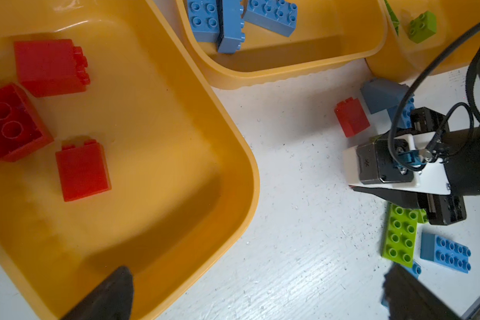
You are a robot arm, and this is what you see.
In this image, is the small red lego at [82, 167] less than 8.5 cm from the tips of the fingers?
Nope.

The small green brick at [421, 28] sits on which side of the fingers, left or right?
right

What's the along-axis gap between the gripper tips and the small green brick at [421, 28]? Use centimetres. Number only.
36.2

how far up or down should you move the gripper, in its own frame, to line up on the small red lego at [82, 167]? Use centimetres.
down by 3.5

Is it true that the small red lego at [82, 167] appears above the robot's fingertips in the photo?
Yep.

